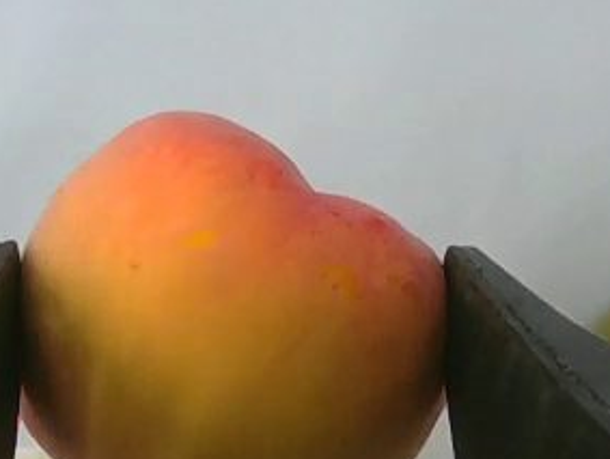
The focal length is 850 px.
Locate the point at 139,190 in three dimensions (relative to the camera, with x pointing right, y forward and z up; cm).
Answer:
(-2.5, 13.2, 0.7)

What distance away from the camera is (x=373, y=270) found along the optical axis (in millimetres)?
133

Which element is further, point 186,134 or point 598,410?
point 186,134

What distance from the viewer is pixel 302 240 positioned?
5.13 inches

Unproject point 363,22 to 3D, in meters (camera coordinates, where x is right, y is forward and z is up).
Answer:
(0.045, 0.621, 0.151)

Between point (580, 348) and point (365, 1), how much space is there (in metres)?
0.556

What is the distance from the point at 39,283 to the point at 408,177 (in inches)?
16.88

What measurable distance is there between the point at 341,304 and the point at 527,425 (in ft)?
0.117

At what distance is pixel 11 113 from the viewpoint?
68.2cm

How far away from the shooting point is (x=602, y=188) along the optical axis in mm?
501

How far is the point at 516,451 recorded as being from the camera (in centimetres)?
10.6

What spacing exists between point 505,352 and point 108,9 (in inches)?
24.97

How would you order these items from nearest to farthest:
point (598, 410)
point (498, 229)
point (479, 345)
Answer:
point (598, 410), point (479, 345), point (498, 229)

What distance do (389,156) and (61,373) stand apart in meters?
0.445

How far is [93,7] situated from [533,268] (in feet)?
1.367

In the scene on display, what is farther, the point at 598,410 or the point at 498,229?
the point at 498,229

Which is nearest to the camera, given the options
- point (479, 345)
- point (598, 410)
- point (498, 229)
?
point (598, 410)

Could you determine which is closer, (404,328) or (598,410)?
(598,410)

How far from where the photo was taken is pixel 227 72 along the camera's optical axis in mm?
638

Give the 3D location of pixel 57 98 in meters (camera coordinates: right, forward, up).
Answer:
(-0.196, 0.675, 0.108)

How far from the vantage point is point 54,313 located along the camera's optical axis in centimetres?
13.0

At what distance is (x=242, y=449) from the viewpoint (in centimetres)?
12.9

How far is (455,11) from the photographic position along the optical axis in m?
0.600
